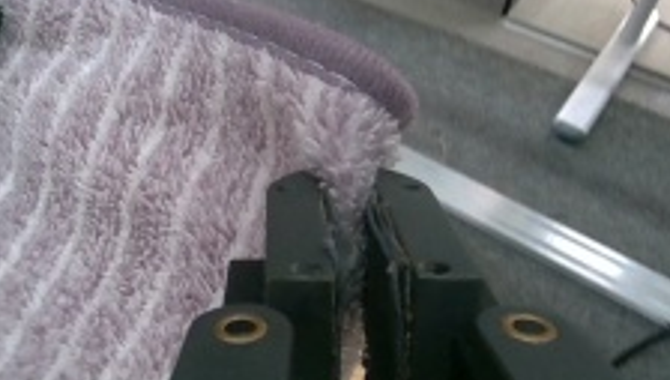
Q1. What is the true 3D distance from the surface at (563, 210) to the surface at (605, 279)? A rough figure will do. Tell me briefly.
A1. I'd say 0.15 m.

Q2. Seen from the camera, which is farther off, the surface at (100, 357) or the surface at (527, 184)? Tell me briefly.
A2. I think the surface at (527, 184).

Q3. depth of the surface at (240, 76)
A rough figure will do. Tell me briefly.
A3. Around 0.13 m.

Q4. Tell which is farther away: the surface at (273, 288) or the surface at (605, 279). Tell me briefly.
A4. It's the surface at (605, 279).

